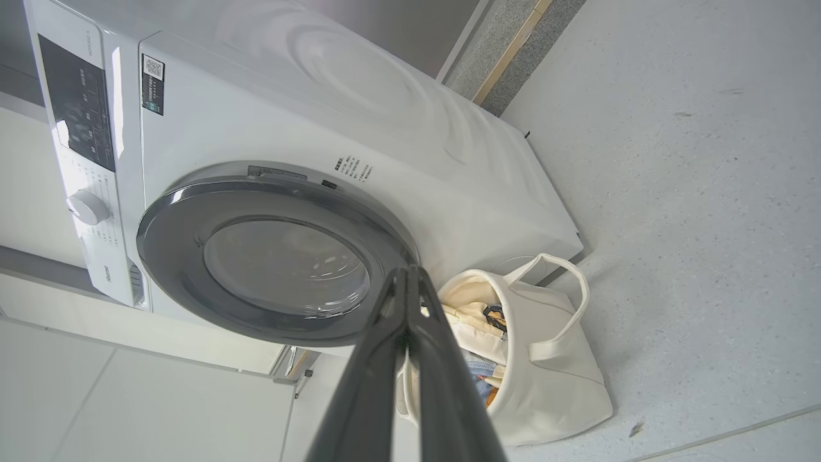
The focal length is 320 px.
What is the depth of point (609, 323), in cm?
49.7
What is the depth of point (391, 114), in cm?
50.7
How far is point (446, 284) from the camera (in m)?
0.60
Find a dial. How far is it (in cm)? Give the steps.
Location: (86, 206)
Endpoints: (74, 194), (101, 221)
Apparent size = sqrt((101 - 74)**2 + (221 - 194)**2) = 38 px
Actual size ~ 5.3 cm
Depth = focal length * actual size / apparent size = 320 * 5.3 / 38 = 44.6 cm
